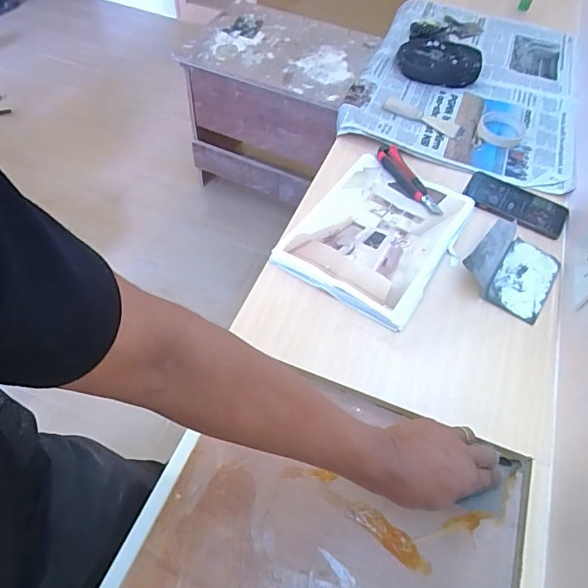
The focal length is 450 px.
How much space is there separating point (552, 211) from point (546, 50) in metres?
0.519

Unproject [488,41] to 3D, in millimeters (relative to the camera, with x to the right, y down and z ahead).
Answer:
(442, -574, 1028)

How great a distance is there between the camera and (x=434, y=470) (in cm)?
43.6

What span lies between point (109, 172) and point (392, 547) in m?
1.803

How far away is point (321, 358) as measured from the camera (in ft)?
1.934

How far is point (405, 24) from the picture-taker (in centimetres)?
103.9

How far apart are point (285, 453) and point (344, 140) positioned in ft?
1.999

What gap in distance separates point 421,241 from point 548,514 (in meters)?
0.387

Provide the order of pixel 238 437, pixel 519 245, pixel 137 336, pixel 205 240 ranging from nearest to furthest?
pixel 137 336 < pixel 238 437 < pixel 519 245 < pixel 205 240

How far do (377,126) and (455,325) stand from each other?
416mm

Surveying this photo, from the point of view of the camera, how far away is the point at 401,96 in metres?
0.901

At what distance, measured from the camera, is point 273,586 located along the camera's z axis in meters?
0.462

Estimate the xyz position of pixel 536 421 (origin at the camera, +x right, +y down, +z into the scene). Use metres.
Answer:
(0.292, 0.153, 0.545)

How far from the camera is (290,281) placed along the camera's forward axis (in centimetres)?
65.5

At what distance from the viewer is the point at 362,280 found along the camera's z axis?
0.643m

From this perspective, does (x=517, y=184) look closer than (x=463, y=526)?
No

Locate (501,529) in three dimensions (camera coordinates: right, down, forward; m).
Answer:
(0.231, 0.262, 0.502)

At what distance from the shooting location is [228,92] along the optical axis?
1.444 m

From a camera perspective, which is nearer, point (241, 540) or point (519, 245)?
point (241, 540)

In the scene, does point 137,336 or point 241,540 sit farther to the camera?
point 241,540

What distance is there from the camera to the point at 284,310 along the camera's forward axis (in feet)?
2.071

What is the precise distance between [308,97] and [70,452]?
43.90 inches

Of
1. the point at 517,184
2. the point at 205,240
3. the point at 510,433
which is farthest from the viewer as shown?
the point at 205,240
